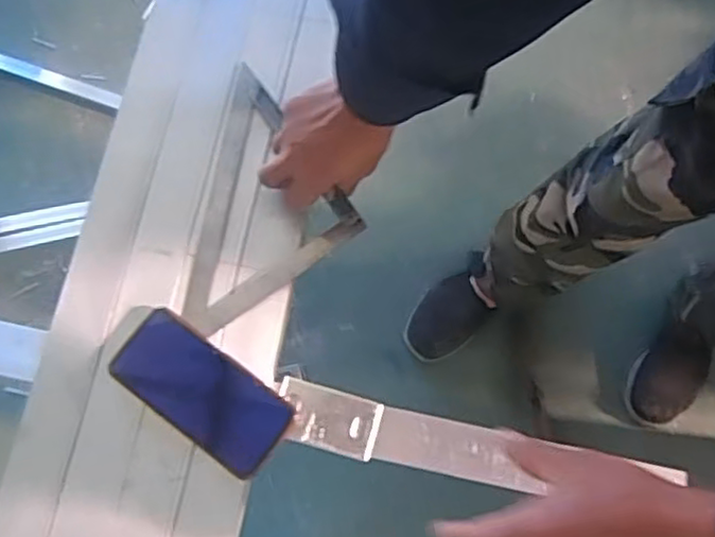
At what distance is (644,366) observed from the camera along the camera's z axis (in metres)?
1.073

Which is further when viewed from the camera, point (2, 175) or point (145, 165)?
point (2, 175)

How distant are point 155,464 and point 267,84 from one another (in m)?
0.365

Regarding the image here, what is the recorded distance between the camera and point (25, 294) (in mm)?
1124

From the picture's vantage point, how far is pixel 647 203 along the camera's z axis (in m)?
0.666

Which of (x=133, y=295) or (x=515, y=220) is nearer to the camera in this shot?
(x=133, y=295)

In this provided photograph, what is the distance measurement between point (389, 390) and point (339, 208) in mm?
516

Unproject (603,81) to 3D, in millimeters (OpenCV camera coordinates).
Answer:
(423, -323, 1224)

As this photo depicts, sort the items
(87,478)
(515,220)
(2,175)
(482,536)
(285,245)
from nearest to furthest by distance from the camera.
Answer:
(482,536) < (87,478) < (285,245) < (515,220) < (2,175)

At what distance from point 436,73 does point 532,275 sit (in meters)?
0.489

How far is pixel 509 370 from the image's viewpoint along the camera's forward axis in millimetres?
1109

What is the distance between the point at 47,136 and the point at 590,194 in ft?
2.978

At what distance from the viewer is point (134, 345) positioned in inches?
24.12

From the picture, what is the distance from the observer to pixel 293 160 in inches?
22.97

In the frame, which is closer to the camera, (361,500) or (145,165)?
(145,165)

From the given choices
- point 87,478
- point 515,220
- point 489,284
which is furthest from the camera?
point 489,284

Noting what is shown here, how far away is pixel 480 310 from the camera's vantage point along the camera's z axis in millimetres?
1102

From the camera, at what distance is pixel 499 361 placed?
3.660 ft

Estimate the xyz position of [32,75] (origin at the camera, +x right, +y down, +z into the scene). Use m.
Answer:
(-0.560, -0.332, 1.223)

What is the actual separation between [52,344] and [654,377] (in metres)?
0.846

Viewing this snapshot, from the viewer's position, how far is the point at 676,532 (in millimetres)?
389

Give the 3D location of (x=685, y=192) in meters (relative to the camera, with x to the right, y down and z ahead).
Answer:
(0.294, -0.068, 0.636)

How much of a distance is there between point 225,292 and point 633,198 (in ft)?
1.283
